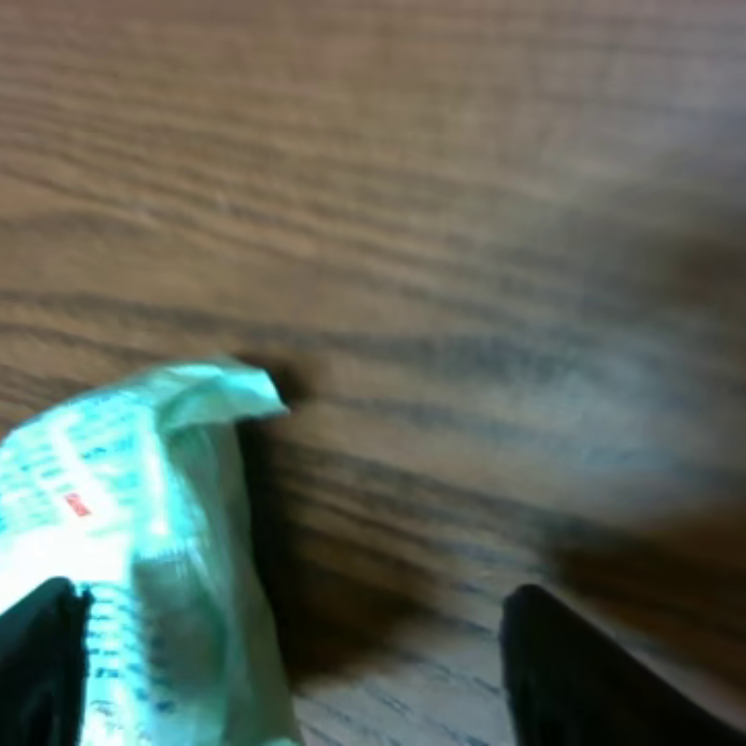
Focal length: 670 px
**Question:** How far in the gripper's pointing direction does the teal packet seen at (131, 543) lie beyond the fingertips?
**Answer:** 7 mm

**Question:** Relative to the hand, does the teal packet seen at (131, 543) fall on the left or right?
A: right B: left
**Answer:** B: left

